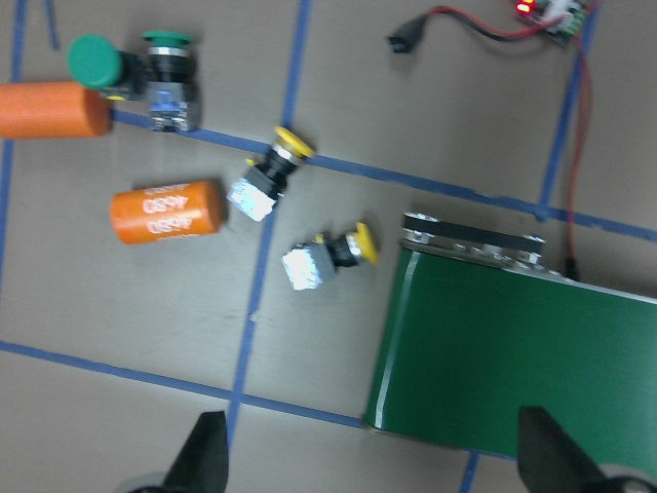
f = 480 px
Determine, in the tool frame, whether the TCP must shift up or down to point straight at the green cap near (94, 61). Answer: up
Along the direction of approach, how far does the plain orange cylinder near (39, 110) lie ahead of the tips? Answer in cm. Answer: around 23.5 cm
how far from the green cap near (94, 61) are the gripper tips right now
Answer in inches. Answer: around 12.7 in
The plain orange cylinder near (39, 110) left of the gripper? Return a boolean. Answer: true
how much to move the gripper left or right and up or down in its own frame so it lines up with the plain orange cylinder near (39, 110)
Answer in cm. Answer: left by 24.8 cm, up by 14.2 cm
